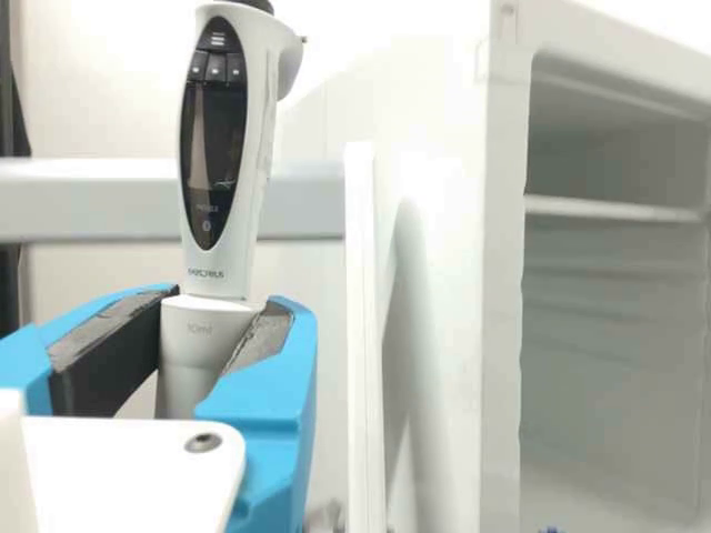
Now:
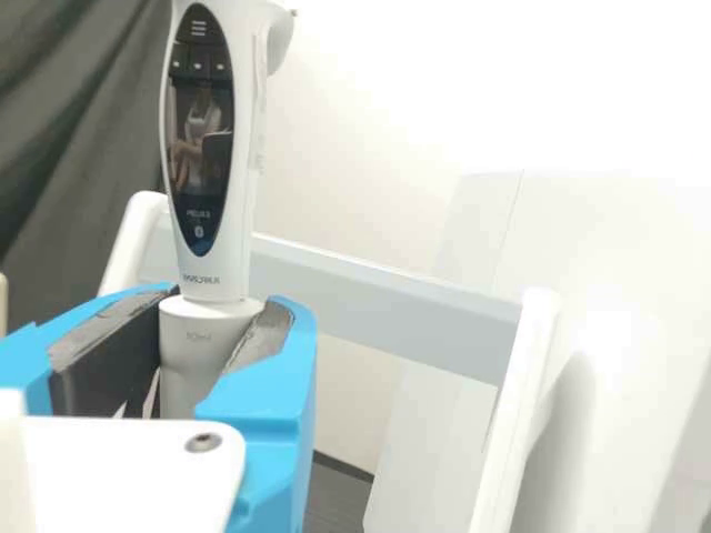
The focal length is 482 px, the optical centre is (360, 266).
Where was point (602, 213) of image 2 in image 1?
[391, 79]
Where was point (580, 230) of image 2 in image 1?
[379, 103]
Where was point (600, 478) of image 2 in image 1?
[441, 285]
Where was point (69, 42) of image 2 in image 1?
out of view
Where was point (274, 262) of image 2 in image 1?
[91, 181]
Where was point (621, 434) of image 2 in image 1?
[446, 241]
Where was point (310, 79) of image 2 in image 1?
[109, 84]
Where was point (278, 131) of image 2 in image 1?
[86, 145]
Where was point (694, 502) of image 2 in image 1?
[510, 268]
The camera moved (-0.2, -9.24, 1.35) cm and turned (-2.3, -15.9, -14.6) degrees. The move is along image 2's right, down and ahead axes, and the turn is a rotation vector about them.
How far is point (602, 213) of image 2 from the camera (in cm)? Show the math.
Same point in image 1: (391, 79)
Lens distortion: small
With the camera's turn undone = (391, 79) rotated by (2.3, 15.9, 14.6) degrees = (587, 75)
Parallax in y = 75 - 213 = -138 px
Pixels from centre = 75 - 266 = -191 px
Depth = (focal length × move down - pixels from centre × move ahead) / parallax = (482 × (-9.24) - (-191) × 1.35) / (-138) = (-4453.68 - (-257.85)) / (-138) = -4195.83 / (-138) = 30.4 cm
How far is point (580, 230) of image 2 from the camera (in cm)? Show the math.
Same point in image 1: (379, 103)
Lens distortion: small
With the camera's turn undone = (379, 103) rotated by (2.3, 15.9, 14.6) degrees = (566, 99)
Parallax in y = 99 - 230 = -131 px
Pixels from centre = 99 - 266 = -167 px
Depth = (focal length × move down - pixels from centre × move ahead) / parallax = (482 × (-9.24) - (-167) × 1.35) / (-131) = (-4453.68 - (-225.45)) / (-131) = -4228.23 / (-131) = 32.3 cm
